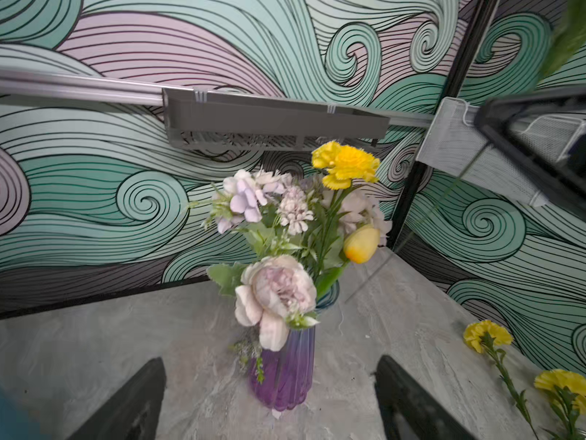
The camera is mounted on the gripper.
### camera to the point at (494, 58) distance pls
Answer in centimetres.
64.5 centimetres.

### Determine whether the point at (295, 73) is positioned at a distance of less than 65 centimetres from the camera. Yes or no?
Yes.

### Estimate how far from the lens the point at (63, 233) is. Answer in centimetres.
43.8 centimetres.

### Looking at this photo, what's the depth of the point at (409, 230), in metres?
0.872 metres.

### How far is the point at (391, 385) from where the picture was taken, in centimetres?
8.4 centimetres.

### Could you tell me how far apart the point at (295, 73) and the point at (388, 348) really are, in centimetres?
57.1 centimetres.

